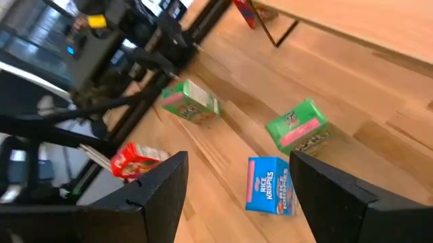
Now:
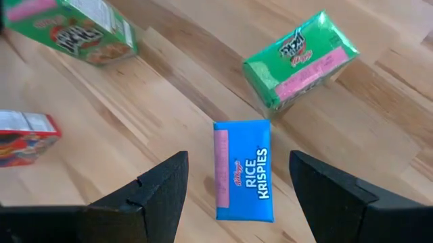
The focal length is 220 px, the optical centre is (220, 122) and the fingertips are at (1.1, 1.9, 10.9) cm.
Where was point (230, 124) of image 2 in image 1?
[256, 158]
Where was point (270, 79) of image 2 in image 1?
[278, 134]
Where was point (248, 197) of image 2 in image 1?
[261, 197]
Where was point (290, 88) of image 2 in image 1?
[288, 140]
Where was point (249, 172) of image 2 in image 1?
[263, 184]
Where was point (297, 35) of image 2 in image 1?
[292, 112]
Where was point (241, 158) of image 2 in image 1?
[259, 176]
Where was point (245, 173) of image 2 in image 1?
[260, 184]
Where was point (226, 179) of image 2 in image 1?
[251, 187]
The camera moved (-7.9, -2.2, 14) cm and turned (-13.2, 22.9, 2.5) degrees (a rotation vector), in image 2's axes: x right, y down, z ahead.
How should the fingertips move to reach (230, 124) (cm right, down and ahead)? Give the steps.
Same point in image 1: (256, 158)
Lens distortion: small
Without the rotation = (256, 158) rotated by (13.2, -22.9, -2.5) degrees = (167, 107)
Parallax in x = 167 - 230 = -63 px
Pixels from centre = 167 - 220 = -53 px
Depth = (focal length * move right - pixels from centre * move ahead) / parallax = (220 * (-7.9) - (-53) * 14) / (-63) = (-1738 - (-742)) / (-63) = -996 / (-63) = 15.8 cm
Right of the camera = (x - centre x) * depth / focal length = (230 - 220) * 15.8 / 220 = 0.7 cm
Down from the camera = (y - centre y) * depth / focal length = (124 - 122) * 15.8 / 220 = 0.1 cm
Offset = (right, down, depth) - fingertips = (0.7, 0.1, 15.8) - (1.1, 1.9, 10.9) = (-0.4, -1.8, 4.9) cm
Between the fingers? no
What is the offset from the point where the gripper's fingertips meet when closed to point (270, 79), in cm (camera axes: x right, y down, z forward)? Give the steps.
Same point in image 1: (278, 134)
Lens distortion: small
Without the rotation = (278, 134) rotated by (13.2, -22.9, -2.5) degrees = (188, 82)
Parallax in x = 188 - 270 = -82 px
Pixels from centre = 188 - 220 = -32 px
Depth = (focal length * move right - pixels from centre * move ahead) / parallax = (220 * (-7.9) - (-32) * 14) / (-82) = (-1738 - (-448)) / (-82) = -1290 / (-82) = 15.7 cm
Right of the camera = (x - centre x) * depth / focal length = (270 - 220) * 15.7 / 220 = 3.6 cm
Down from the camera = (y - centre y) * depth / focal length = (79 - 122) * 15.7 / 220 = -3.1 cm
Offset = (right, down, depth) - fingertips = (3.6, -3.1, 15.7) - (1.1, 1.9, 10.9) = (2.5, -5.0, 4.8) cm
Between the fingers? no
